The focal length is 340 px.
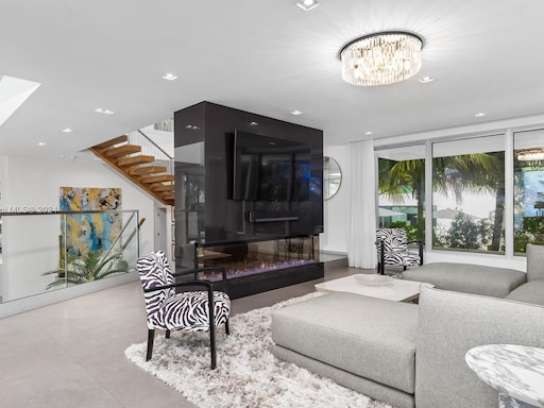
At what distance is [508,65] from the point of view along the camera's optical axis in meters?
3.45

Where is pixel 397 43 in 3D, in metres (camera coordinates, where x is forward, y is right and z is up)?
(2.79, 0.99, 1.27)

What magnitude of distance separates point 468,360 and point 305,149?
15.4 feet

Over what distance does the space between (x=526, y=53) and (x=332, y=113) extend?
2.38 m

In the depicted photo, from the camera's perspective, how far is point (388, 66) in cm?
288

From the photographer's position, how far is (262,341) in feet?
9.96

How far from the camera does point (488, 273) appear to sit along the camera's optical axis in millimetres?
4131

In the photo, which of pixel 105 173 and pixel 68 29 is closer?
pixel 68 29

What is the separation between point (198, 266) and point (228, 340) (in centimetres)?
150

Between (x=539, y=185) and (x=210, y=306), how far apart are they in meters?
5.52

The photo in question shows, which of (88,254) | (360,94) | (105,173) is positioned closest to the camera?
(360,94)

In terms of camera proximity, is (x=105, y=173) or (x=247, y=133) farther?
(x=105, y=173)

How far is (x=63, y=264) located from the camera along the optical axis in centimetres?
489

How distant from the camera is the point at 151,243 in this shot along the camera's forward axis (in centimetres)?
941

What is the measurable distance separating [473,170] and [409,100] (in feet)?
7.81

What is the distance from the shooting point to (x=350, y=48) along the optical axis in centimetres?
290

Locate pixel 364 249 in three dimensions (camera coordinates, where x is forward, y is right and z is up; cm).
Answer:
(705, 188, -92)

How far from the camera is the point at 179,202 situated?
4.57 m

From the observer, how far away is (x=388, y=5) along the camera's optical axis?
2.38m

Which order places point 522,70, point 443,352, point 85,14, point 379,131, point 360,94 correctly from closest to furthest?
point 443,352 < point 85,14 < point 522,70 < point 360,94 < point 379,131

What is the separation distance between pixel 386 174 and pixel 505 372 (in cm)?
618

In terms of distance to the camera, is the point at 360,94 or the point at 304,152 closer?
the point at 360,94

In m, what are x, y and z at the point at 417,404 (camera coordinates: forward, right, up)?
(1.94, 0.81, -1.12)
